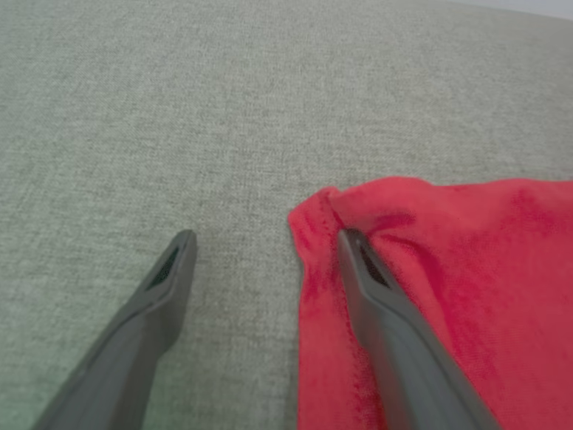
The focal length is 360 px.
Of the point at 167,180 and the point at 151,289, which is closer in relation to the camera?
the point at 151,289

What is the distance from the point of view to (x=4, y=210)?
9.8 cm

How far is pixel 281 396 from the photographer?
0.260ft

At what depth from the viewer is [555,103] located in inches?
6.52

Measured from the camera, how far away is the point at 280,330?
3.44 inches

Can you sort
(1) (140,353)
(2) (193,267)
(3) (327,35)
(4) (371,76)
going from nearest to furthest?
(1) (140,353), (2) (193,267), (4) (371,76), (3) (327,35)

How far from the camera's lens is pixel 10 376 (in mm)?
74

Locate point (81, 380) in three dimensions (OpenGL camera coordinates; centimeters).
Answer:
(-3.7, -3.0, -6.0)

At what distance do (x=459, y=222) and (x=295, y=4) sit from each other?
0.169m

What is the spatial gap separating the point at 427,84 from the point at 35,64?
0.546 ft

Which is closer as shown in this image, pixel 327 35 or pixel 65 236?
pixel 65 236

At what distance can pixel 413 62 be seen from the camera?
17.2 centimetres

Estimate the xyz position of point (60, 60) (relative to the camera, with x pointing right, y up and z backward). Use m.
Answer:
(-0.095, 0.065, -0.145)

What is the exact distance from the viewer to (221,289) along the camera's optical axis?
9.1 centimetres

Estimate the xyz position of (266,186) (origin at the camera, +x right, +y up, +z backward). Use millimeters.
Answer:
(-7, 9, -113)

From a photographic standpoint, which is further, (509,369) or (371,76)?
(371,76)

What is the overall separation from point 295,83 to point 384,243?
82 mm

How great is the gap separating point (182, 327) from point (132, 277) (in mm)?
20

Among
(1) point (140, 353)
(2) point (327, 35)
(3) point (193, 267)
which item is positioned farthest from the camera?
(2) point (327, 35)

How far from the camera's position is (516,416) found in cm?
8.0

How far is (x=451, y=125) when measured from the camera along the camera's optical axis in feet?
0.472

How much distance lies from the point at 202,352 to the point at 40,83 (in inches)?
4.95
